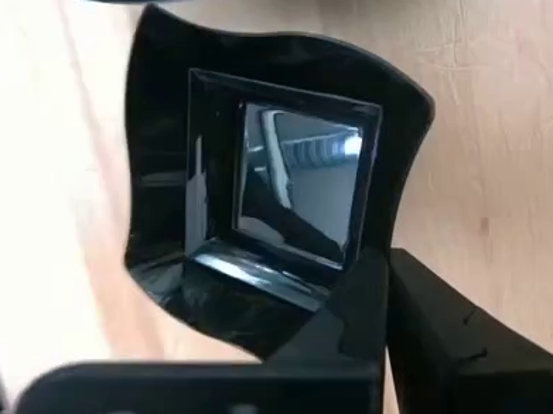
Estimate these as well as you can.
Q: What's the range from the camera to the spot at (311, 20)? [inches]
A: 6.3 in
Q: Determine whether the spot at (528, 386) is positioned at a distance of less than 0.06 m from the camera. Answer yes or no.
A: Yes
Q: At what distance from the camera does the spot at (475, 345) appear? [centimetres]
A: 6.0 cm
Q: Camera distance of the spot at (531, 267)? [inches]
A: 6.2 in
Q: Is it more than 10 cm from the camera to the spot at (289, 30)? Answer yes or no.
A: Yes
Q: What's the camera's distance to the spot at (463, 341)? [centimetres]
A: 6.1 cm
